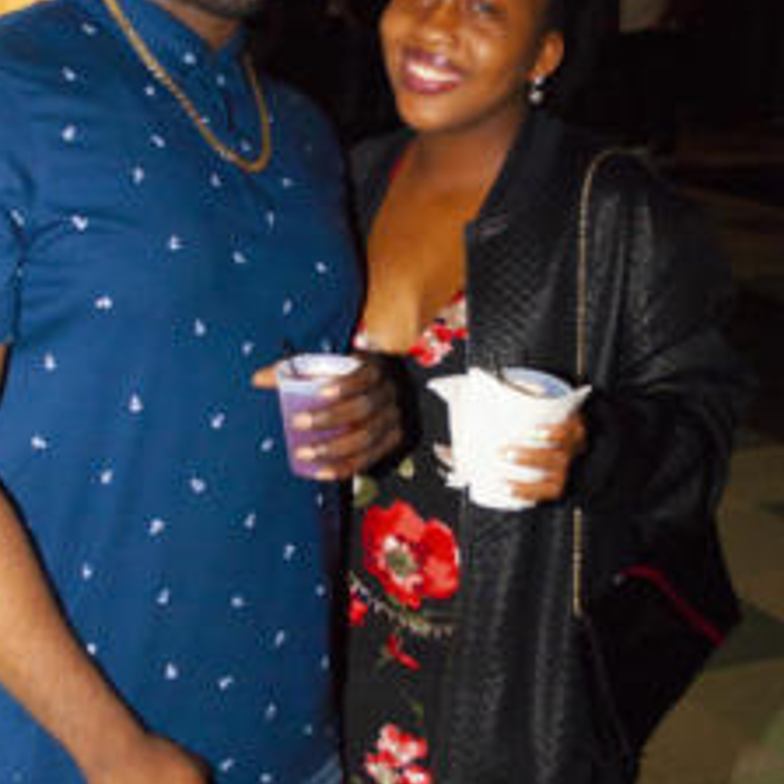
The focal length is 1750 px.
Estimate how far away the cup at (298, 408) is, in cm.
153.0
